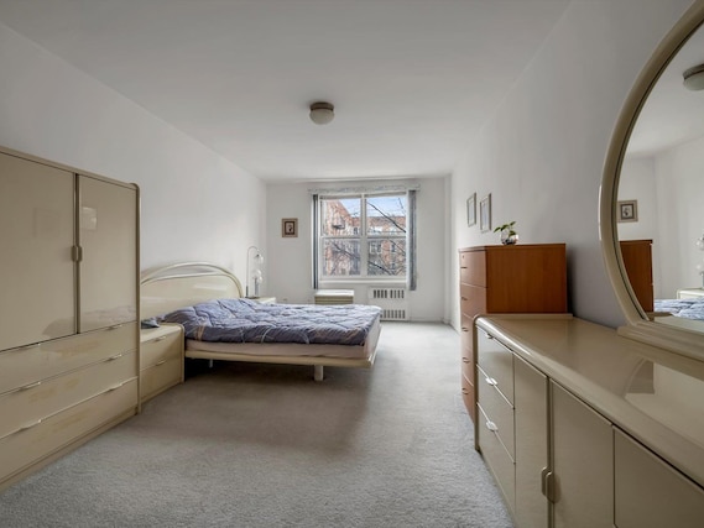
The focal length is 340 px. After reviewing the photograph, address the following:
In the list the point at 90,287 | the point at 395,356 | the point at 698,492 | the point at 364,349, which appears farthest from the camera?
the point at 395,356

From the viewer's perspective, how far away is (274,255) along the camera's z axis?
21.4 ft

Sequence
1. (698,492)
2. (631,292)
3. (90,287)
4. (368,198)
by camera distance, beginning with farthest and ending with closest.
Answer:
(368,198) → (90,287) → (631,292) → (698,492)

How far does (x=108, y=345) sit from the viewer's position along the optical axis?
2132 millimetres

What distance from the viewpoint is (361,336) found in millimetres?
2881

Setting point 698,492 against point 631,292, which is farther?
point 631,292

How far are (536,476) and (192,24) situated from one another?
2.85 metres

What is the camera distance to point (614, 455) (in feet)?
2.46

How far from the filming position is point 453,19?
212 cm

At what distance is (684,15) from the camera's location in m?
1.11

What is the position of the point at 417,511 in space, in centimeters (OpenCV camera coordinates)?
(28, 107, 149)

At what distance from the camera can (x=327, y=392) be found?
2.81m

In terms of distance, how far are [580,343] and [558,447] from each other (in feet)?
1.48

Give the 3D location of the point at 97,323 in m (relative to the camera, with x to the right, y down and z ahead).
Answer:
(-1.59, 0.37, 2.06)

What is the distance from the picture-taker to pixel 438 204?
20.2 ft

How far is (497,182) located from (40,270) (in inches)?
137

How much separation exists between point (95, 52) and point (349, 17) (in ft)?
5.89

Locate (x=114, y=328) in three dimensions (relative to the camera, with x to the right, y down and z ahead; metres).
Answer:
(-1.58, 0.43, 2.19)

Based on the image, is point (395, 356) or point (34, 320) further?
point (395, 356)

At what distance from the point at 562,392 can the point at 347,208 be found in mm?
5716

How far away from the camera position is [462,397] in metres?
2.69

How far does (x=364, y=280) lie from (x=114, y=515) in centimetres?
520

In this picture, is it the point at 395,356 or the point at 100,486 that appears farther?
the point at 395,356
